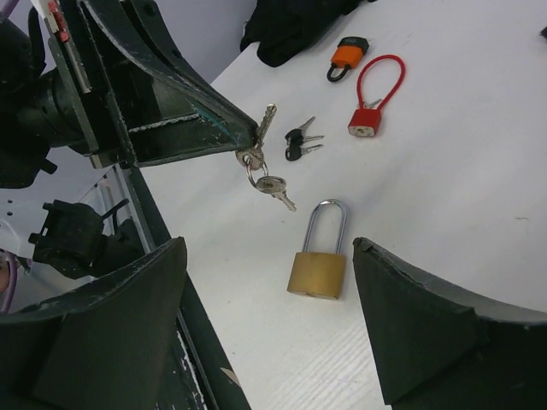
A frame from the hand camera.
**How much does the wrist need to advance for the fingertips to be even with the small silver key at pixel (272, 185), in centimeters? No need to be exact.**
Projected onto the approach axis, the distance from the fingertips to the small silver key at pixel (272, 185) comes to 6 centimeters.

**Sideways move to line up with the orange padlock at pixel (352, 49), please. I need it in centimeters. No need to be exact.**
The side offset from the fingertips to the orange padlock at pixel (352, 49) works out to 12 centimeters to the right.

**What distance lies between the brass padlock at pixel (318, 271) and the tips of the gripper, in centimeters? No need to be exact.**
The brass padlock at pixel (318, 271) is located 21 centimeters from the end effector's fingertips.

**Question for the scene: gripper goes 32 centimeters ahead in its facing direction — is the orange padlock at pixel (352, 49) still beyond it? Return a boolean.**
true

